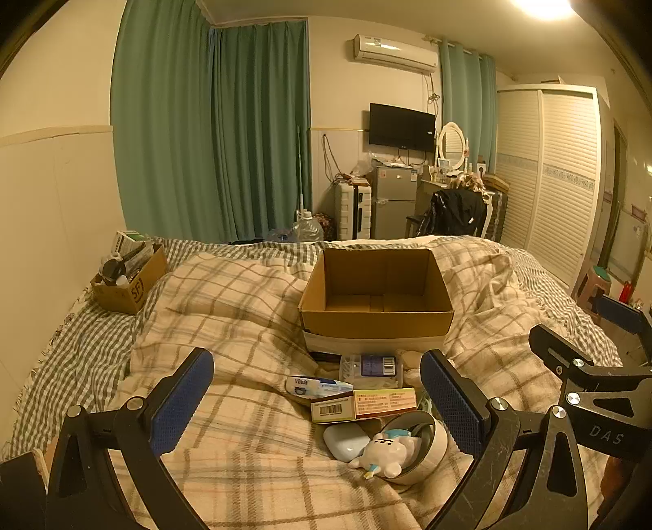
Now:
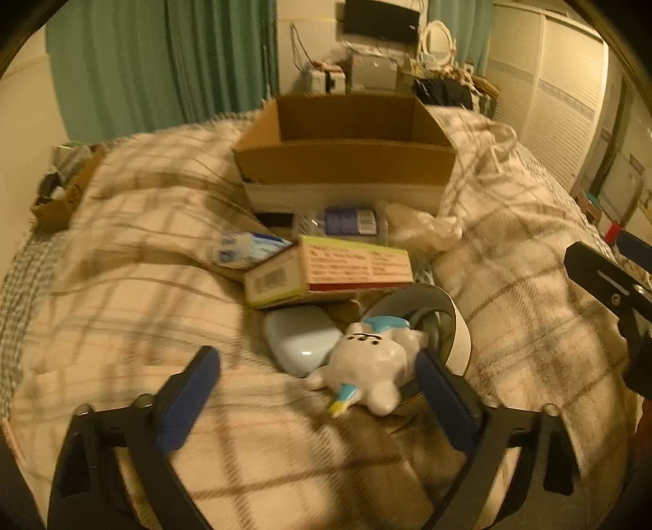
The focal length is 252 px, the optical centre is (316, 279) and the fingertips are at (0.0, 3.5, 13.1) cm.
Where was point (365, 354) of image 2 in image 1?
[383, 450]
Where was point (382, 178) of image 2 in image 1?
[401, 334]
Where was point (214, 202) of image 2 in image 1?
[279, 341]
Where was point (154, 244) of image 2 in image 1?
[246, 375]
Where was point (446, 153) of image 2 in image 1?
[447, 313]
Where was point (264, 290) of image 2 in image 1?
[326, 414]
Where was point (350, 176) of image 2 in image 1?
[379, 335]
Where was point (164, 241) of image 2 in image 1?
[252, 374]
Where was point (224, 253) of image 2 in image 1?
[298, 389]
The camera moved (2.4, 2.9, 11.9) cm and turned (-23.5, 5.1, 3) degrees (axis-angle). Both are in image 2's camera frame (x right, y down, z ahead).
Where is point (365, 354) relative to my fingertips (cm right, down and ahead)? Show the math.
Match in image 1: (383, 450)
Lens distortion: too large to triangulate
Depth ≈ 11.8 cm
Right of the camera ≈ 2.4 cm
Down from the camera ≈ 3.7 cm
From the fingertips = (right, down, depth) - fingertips = (2.4, 3.7, 11.8) - (0.0, 3.5, 13.1) = (2.4, 0.2, -1.3) cm
If I closed now, would that point be between the fingertips? maybe
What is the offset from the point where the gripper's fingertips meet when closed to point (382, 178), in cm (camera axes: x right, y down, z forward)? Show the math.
Match in image 1: (401, 334)
Lens distortion: too large to triangulate
Depth ≈ 22.2 cm
Right of the camera ≈ 6.4 cm
Down from the camera ≈ -9.7 cm
From the fingertips = (right, down, depth) - fingertips = (6.4, -9.7, 22.2) - (0.0, 3.5, 13.1) = (6.4, -13.2, 9.1) cm
If I closed now, would that point be between the fingertips? no
